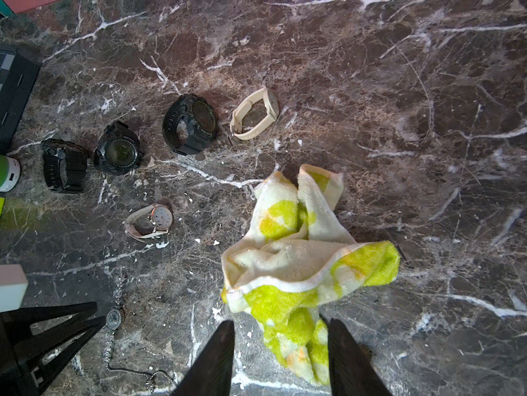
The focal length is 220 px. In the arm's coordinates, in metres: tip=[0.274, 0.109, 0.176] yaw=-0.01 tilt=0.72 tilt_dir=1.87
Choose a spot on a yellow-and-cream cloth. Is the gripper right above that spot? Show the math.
Yellow-and-cream cloth: at (297, 261)
Going straight down, the gripper lands at: (308, 294)
Gap right in the picture ~ -0.010 m
Gap up in the picture ~ 0.024 m
Picture right, in the arm's axes = (cos(yaw), sin(yaw)) = (cos(-0.01), sin(-0.01)) = (1.000, -0.010)
Picture up, in the arm's axes = (-sin(yaw), cos(yaw)) = (0.010, 1.000)
Move = gap right * picture right + gap up * picture up = -0.010 * (1.000, -0.010) + 0.024 * (0.010, 1.000) = (-0.010, 0.024) m
Goal = tip + move = (0.274, 0.109) + (-0.010, 0.024) = (0.264, 0.133) m
Length of the move = sqrt((-0.010)**2 + 0.024**2) = 0.026 m
Lined up (within 0.02 m)? 0.026 >= 0.02, so no
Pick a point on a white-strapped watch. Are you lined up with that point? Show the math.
White-strapped watch: at (265, 95)
Going straight down, the gripper lands at: (308, 294)
Gap right in the picture ~ -0.052 m
Gap up in the picture ~ 0.203 m
Picture right, in the arm's axes = (cos(yaw), sin(yaw)) = (cos(-0.01), sin(-0.01)) = (1.000, -0.010)
Picture up, in the arm's axes = (-sin(yaw), cos(yaw)) = (0.010, 1.000)
Move = gap right * picture right + gap up * picture up = -0.052 * (1.000, -0.010) + 0.203 * (0.010, 1.000) = (-0.050, 0.204) m
Goal = tip + move = (0.274, 0.109) + (-0.050, 0.204) = (0.224, 0.313) m
Length of the move = sqrt((-0.050)**2 + 0.204**2) = 0.210 m
Lined up (within 0.02 m)? 0.210 >= 0.02, so no
